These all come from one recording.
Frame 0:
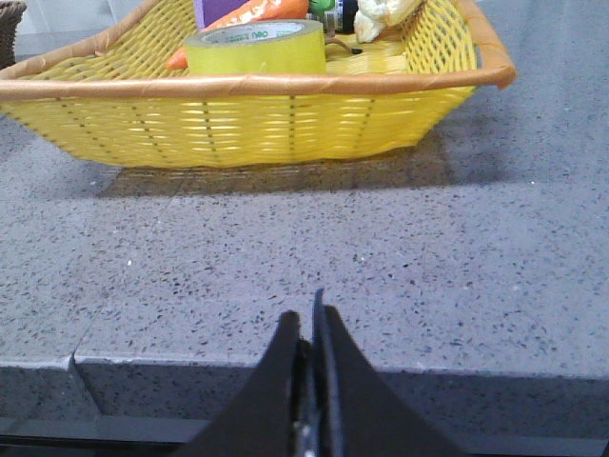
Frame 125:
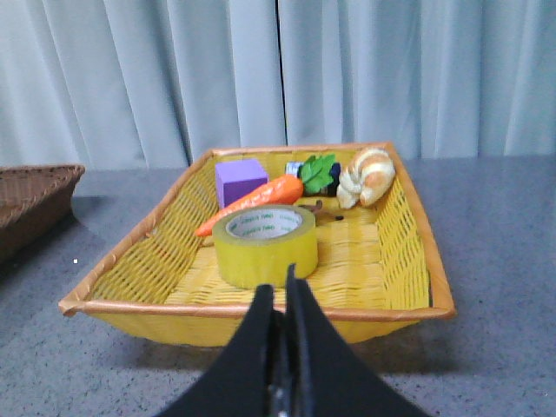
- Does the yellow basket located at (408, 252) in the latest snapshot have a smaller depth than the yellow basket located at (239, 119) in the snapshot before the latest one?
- no
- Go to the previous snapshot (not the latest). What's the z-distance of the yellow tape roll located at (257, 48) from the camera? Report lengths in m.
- 0.326 metres
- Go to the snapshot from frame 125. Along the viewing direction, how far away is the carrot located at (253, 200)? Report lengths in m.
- 0.517 metres
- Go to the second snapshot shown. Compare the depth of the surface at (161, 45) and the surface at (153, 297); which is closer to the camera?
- the surface at (153, 297)
